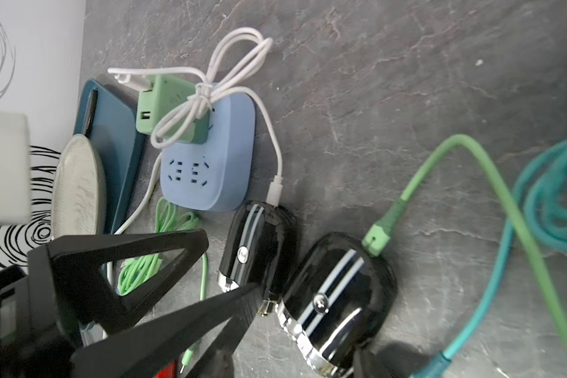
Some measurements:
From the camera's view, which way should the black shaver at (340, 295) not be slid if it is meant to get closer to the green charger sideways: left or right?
Right
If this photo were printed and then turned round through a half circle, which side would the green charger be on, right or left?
Right
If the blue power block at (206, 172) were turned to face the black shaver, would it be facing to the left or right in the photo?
Right
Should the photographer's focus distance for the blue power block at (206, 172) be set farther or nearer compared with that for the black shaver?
Farther
